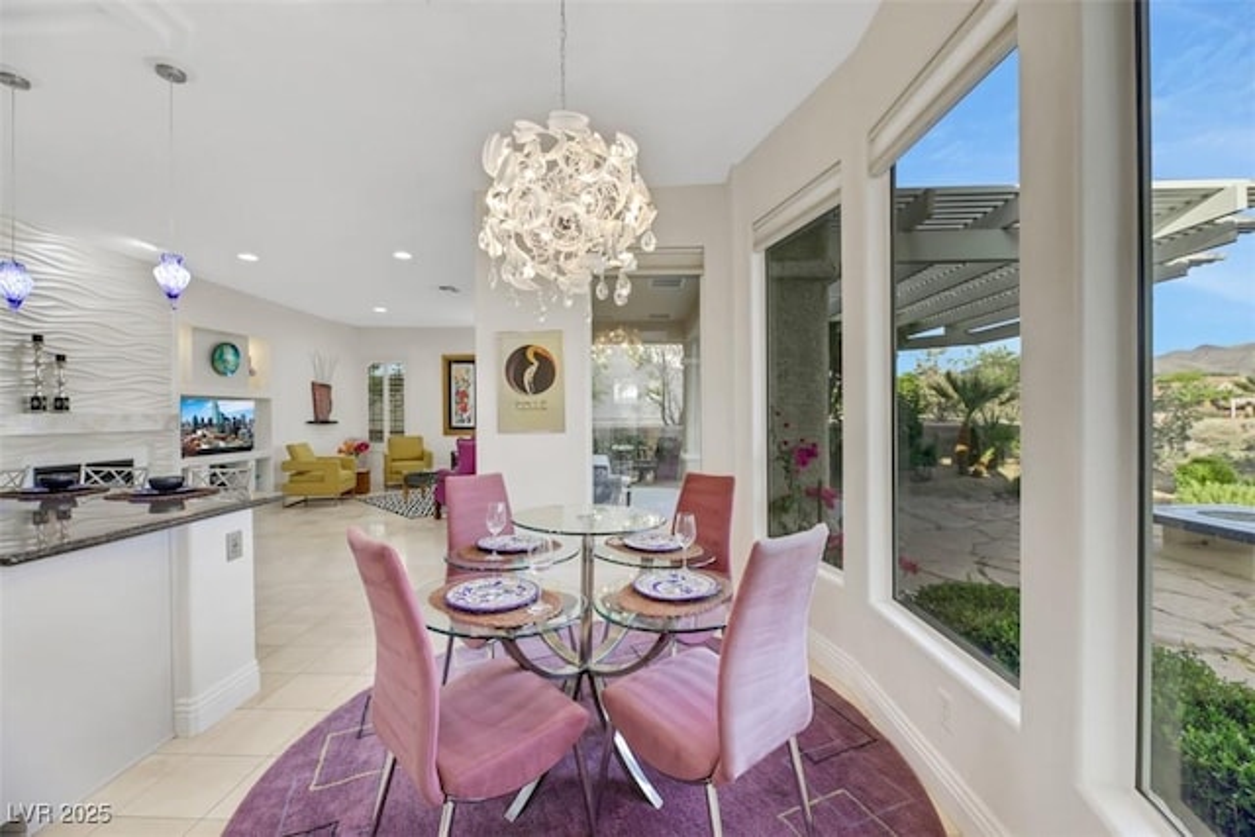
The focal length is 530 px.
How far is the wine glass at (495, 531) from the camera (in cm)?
227.0
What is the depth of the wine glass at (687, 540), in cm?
224.0
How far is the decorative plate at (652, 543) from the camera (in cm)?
249.7
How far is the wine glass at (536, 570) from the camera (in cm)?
216.0
